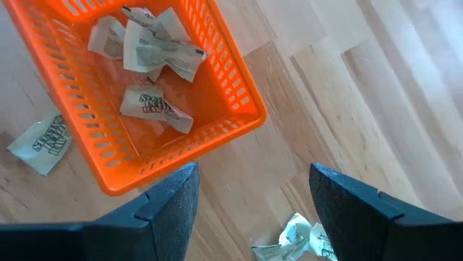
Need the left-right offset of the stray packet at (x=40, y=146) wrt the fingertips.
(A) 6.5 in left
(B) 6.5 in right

(A) 6.5 in left

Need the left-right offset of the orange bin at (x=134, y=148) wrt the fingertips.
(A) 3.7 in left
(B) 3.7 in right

(A) 3.7 in left

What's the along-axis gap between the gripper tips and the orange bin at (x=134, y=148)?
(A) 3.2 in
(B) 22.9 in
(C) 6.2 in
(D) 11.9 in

(A) 3.2 in

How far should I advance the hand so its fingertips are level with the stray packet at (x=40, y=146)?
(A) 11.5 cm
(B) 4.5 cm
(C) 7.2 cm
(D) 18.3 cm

(C) 7.2 cm

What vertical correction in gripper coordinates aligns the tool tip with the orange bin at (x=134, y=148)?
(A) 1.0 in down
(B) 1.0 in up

(A) 1.0 in down

